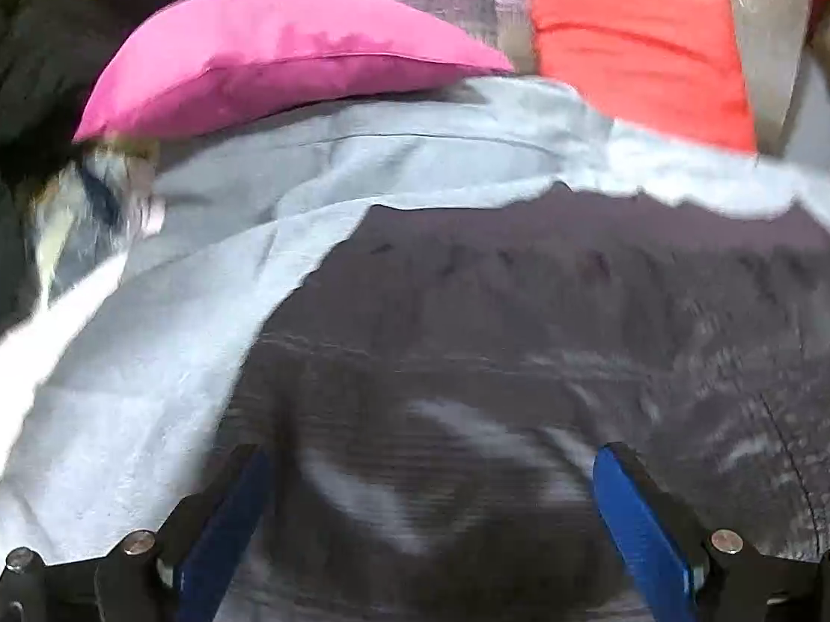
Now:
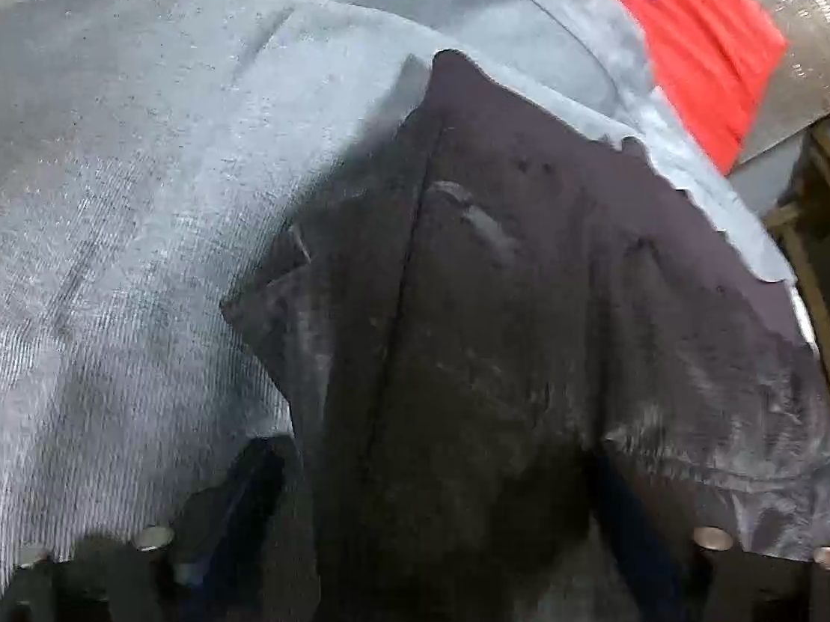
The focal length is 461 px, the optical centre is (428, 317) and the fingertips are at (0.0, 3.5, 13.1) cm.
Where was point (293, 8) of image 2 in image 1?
[277, 228]
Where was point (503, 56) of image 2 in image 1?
[434, 184]
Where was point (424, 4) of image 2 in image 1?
[365, 181]
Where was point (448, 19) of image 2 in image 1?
[384, 182]
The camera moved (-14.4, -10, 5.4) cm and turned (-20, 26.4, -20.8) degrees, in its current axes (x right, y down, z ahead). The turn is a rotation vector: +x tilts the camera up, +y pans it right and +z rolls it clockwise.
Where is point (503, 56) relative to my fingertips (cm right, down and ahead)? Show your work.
Match in image 1: (434, 184)
Lens distortion: large, but it has little effect on this depth
Without the rotation = (434, 184) rotated by (20, -26.4, 20.8) degrees = (288, -71)
Shift in x = 288 − 503 = -215 px
Pixels from centre = 288 − 428 = -140 px
Depth = (focal length × move right − pixels from centre × move ahead) / shift = (461 × (-14.4) − (-140) × 5.4) / (-215) = (-6638.4 − (-756)) / (-215) = -5882.4 / (-215) = 27.4 cm
Right of the camera ≈ 5.1 cm
Down from the camera ≈ -17.8 cm
Offset = (right, down, depth) − fingertips = (5.1, -17.8, 27.4) − (0.0, 3.5, 13.1) = (5.1, -21.3, 14.3) cm
Between the fingers? no
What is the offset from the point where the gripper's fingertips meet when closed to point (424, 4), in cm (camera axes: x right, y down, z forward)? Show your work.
Match in image 1: (365, 181)
Lens distortion: large, but it has little effect on this depth
Without the rotation = (365, 181) rotated by (20, -26.4, 20.8) degrees = (193, -141)
Shift in x = 193 − 424 = -231 px
Pixels from centre = 193 − 428 = -235 px
Depth = (focal length × move right − pixels from centre × move ahead) / shift = (461 × (-14.4) − (-235) × 5.4) / (-231) = (-6638.4 − (-1269)) / (-231) = -5369.4 / (-231) = 23.2 cm
Right of the camera ≈ -0.2 cm
Down from the camera ≈ -19.0 cm
Offset = (right, down, depth) − fingertips = (-0.2, -19.0, 23.2) − (0.0, 3.5, 13.1) = (-0.2, -22.5, 10.1) cm
Between the fingers? no
